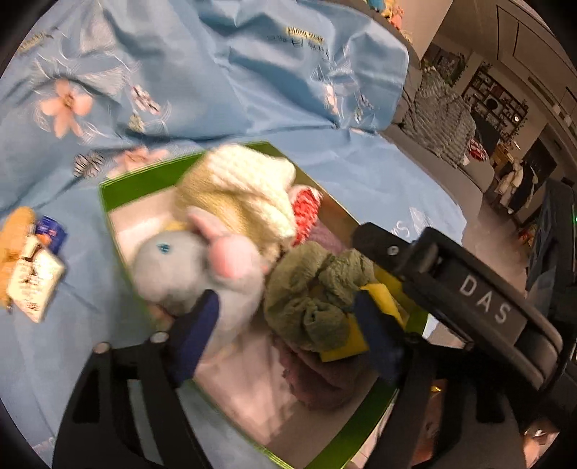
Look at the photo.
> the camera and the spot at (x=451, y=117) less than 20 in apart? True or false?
False.
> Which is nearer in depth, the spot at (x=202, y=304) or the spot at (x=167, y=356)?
The spot at (x=167, y=356).
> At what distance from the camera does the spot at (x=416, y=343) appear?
Roughly 2.6 in.
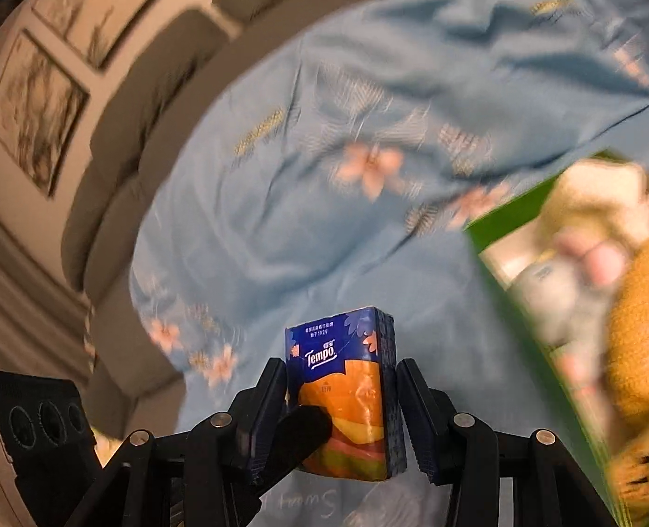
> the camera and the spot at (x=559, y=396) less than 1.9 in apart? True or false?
False.
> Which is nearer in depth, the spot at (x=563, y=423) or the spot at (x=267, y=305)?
The spot at (x=563, y=423).
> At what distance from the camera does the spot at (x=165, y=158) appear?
Roughly 22.8 in.
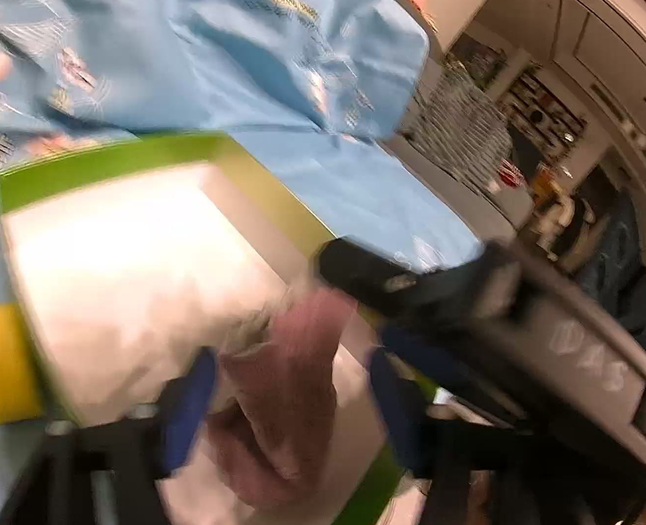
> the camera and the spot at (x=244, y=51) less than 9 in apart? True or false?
False.
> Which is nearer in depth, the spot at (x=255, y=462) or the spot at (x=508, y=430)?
The spot at (x=508, y=430).
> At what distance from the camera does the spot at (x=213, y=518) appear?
Roughly 4.6 in.
